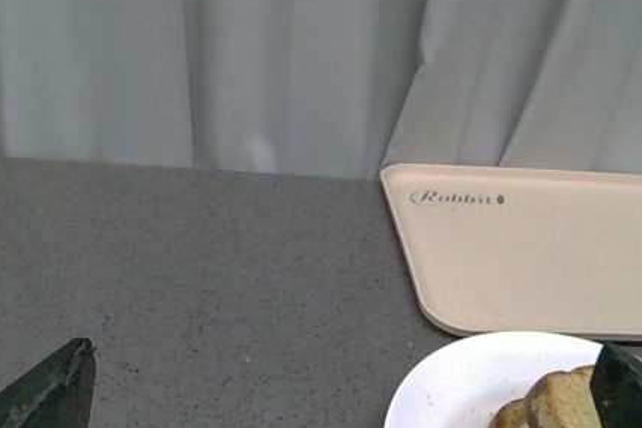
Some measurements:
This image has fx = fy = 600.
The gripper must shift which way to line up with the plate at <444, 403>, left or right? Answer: Right.
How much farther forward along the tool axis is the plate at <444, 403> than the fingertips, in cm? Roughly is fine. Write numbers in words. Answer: Nineteen centimetres.
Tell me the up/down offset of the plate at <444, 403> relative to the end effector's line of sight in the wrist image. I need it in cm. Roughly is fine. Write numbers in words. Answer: Down twenty centimetres.
